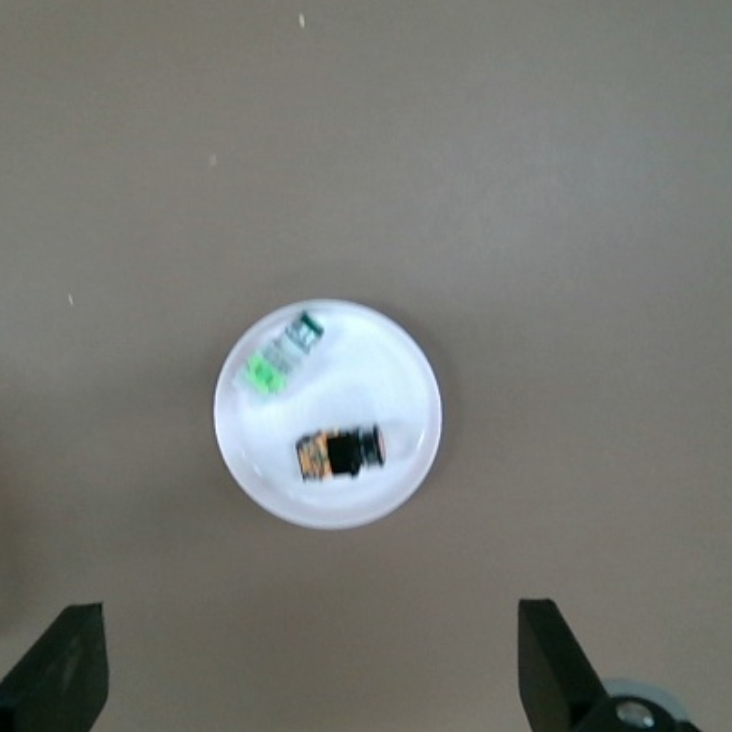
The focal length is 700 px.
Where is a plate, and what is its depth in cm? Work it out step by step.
Position in the image: (366, 375)
Opposite edges: (214, 414), (441, 414)
Size in pixels = 441 − 214 = 227 px
Real size ≈ 18.5 cm
Distance = focal length × real size / size in pixels = 700 × 18.5 / 227 = 57.0 cm
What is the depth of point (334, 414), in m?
0.58
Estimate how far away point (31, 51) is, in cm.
56.4
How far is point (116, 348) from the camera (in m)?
0.59
